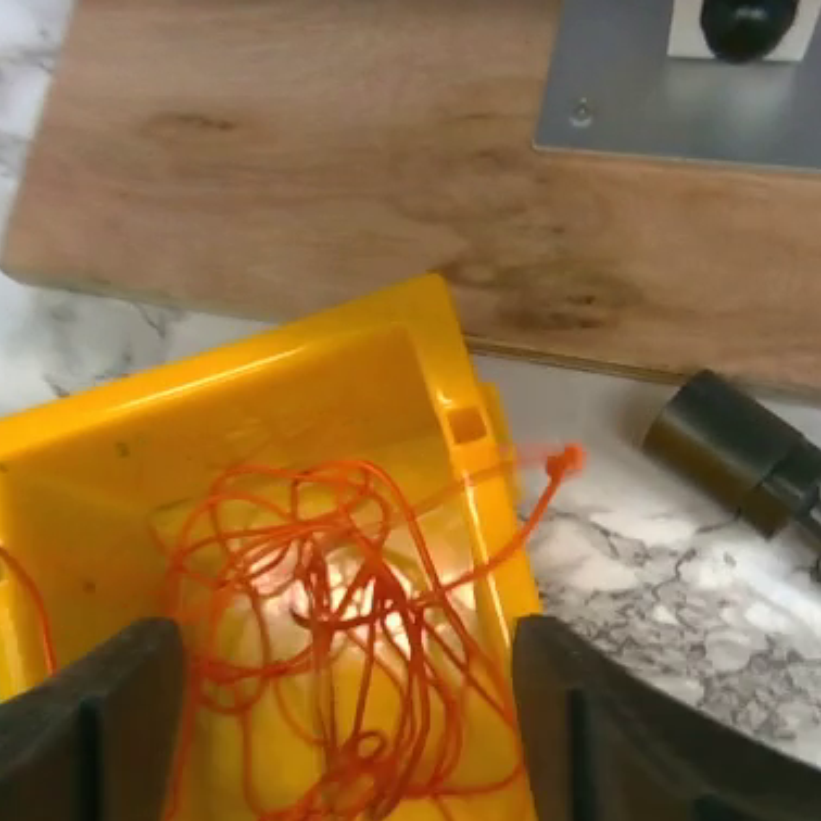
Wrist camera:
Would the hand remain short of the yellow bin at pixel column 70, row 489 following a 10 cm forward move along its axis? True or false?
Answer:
False
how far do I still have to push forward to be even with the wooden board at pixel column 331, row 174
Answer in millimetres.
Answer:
171
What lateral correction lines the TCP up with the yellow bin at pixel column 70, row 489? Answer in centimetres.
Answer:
left by 7
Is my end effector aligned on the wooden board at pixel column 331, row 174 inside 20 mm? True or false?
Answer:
True
